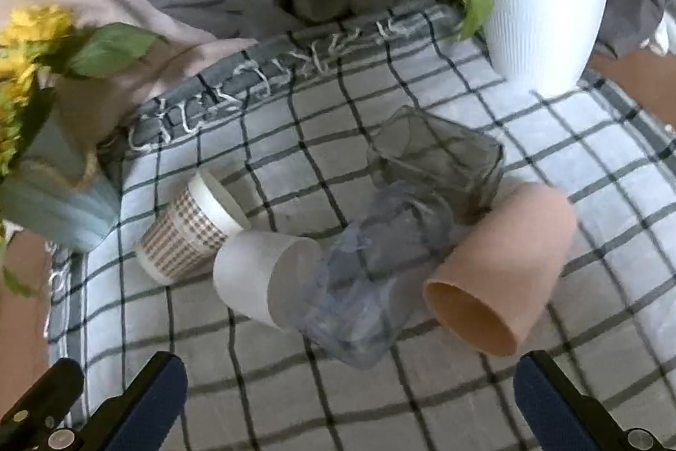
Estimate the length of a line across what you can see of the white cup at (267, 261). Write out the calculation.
Real size ~ 6.2 cm
Endpoints: (248, 317), (278, 232)
Apparent size = sqrt((278 - 248)**2 + (317 - 232)**2) = 90 px
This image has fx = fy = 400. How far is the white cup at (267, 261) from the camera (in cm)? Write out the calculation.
Depth = focal length * real size / apparent size = 400 * 6.2 / 90 = 27.6 cm
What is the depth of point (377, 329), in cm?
23.5
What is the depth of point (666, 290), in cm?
23.4
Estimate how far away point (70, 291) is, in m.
0.383
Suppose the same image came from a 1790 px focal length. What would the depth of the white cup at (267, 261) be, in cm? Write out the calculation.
Depth = focal length * real size / apparent size = 1790 * 6.2 / 90 = 123.3 cm
